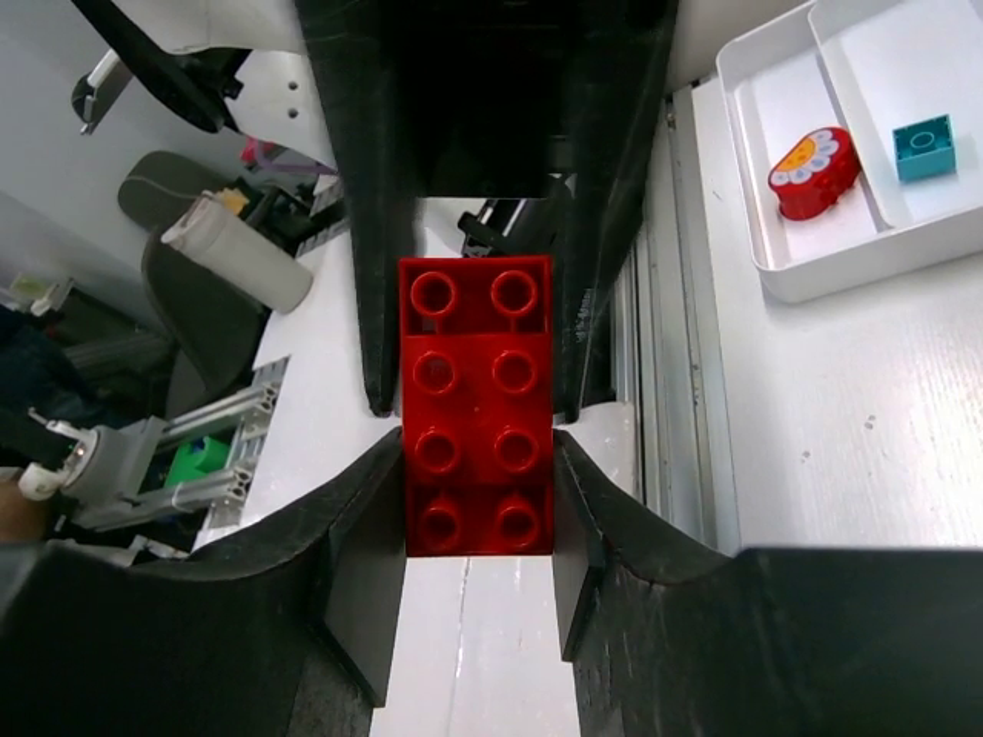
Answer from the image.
* **viewer distance to the tray seen at (x=902, y=60):** 46.2 centimetres
* **the red lego seen at (x=476, y=315) - width:** 3.0 centimetres
* **max dimension of the red lego seen at (x=476, y=315):** 6.1 centimetres
